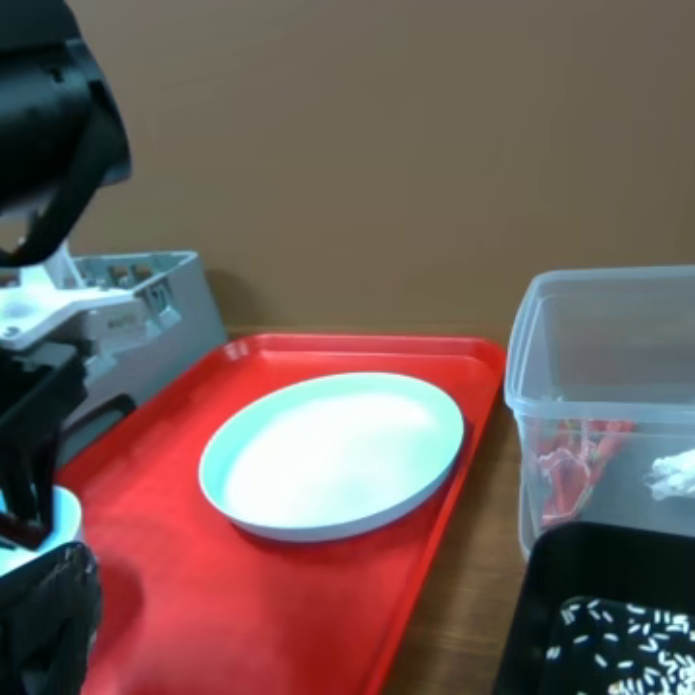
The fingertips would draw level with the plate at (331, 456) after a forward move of 30.7 centimetres.
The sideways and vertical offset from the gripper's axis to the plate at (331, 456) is 5.2 centimetres to the left and 19.0 centimetres down.
